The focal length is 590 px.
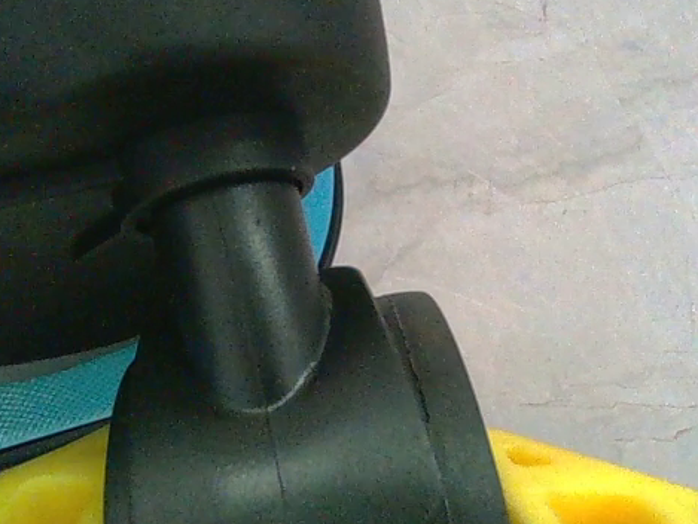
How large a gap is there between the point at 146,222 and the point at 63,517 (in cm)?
3.4

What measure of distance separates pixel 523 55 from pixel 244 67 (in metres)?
0.281

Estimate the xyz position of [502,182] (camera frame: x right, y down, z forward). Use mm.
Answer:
(76, -40, 291)

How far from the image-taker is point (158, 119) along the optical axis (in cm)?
5.9

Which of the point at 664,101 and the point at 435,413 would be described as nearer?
the point at 435,413

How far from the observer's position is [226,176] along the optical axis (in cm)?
6.1

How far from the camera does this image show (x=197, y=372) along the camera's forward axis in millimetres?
63

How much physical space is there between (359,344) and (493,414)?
0.227 meters

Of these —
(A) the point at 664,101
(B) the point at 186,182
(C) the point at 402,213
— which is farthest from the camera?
(A) the point at 664,101

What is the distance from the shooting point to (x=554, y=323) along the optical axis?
28.7 cm

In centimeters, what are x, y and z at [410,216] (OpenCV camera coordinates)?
(2.9, -2.2, 27.9)

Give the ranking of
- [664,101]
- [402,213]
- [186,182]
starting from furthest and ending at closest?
1. [664,101]
2. [402,213]
3. [186,182]

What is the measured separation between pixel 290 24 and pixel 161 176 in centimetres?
2.1

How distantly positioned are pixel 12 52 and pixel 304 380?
4.2 centimetres

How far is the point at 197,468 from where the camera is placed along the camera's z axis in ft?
0.200

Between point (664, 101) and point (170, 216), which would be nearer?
point (170, 216)

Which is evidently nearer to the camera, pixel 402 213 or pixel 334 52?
pixel 334 52

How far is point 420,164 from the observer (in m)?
0.284

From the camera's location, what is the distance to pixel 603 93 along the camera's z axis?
0.311 m

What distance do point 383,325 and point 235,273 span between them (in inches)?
0.71

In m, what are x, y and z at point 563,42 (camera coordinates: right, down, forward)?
(0.115, -0.118, 0.311)

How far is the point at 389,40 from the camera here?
0.290m

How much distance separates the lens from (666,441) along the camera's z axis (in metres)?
0.290
